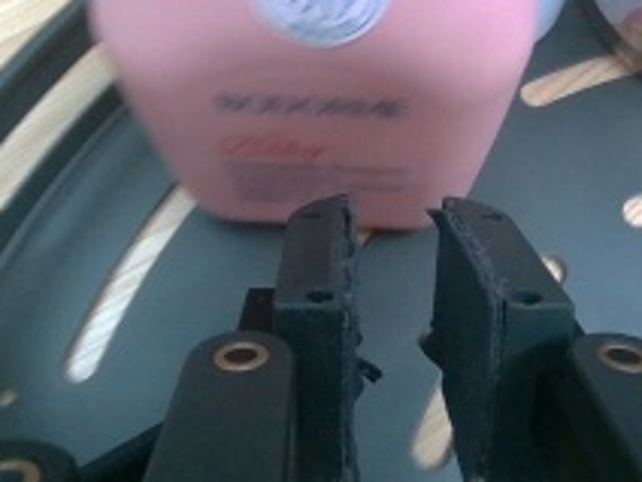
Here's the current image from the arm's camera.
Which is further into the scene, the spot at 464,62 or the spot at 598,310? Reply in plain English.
The spot at 598,310 sits farther back.
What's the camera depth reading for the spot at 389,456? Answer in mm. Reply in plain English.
About 143 mm from the camera.
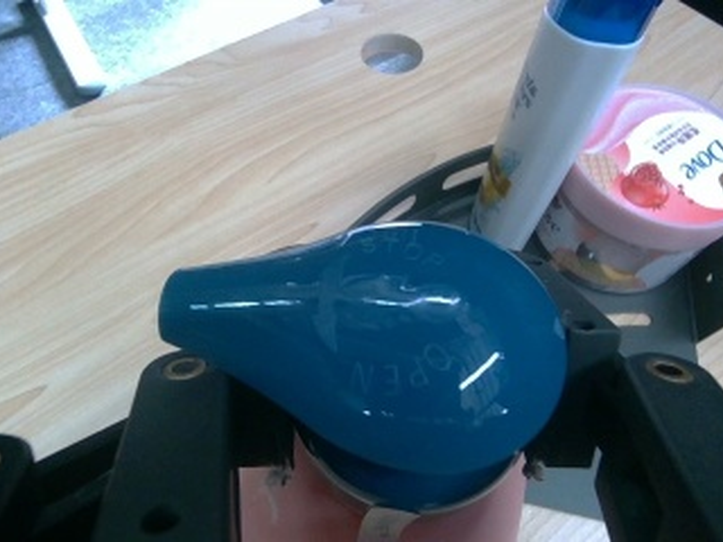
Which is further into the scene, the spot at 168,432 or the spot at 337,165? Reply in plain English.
The spot at 337,165 sits farther back.
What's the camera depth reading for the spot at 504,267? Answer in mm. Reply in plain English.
About 78 mm from the camera.
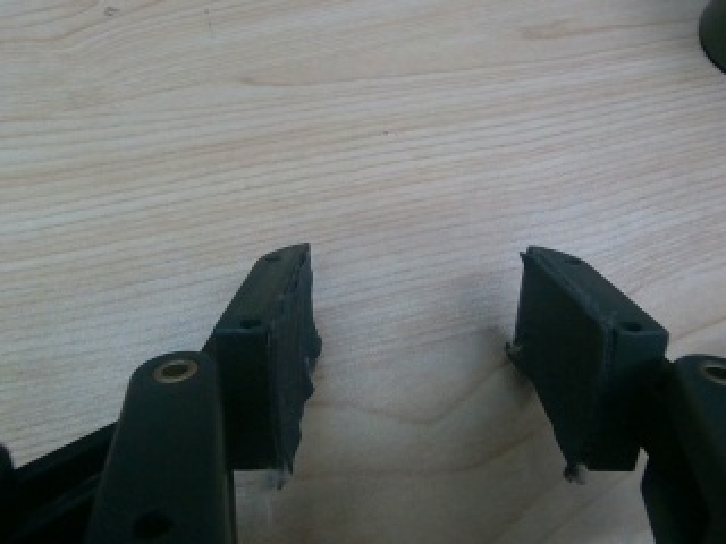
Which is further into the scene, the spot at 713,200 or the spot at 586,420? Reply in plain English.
The spot at 713,200 sits farther back.
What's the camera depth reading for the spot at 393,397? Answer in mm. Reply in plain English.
About 103 mm from the camera.
